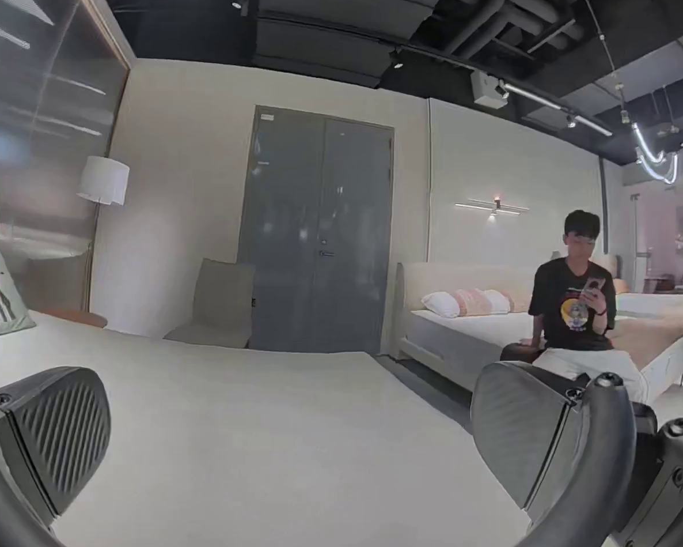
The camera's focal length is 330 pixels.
pixel <490, 287> z-depth - 3.29 metres
nearest pick (pixel <420, 190>, pixel <82, 327>) - Pixel <82, 327>
distance camera to pixel <398, 180> - 3.22 metres
